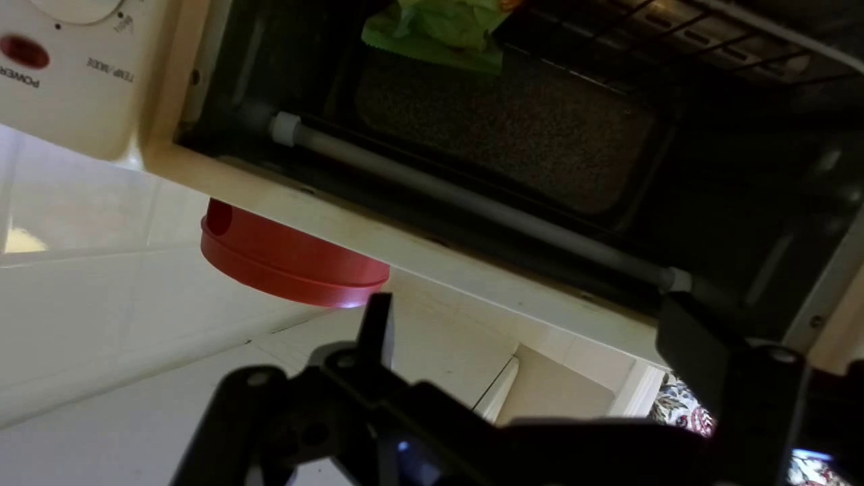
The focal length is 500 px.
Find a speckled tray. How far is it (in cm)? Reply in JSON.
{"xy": [529, 122], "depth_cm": 39.9}
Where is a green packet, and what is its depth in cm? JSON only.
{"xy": [436, 31], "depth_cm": 26.1}
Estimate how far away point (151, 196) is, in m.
0.420
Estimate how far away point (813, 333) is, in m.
0.202
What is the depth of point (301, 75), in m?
0.292
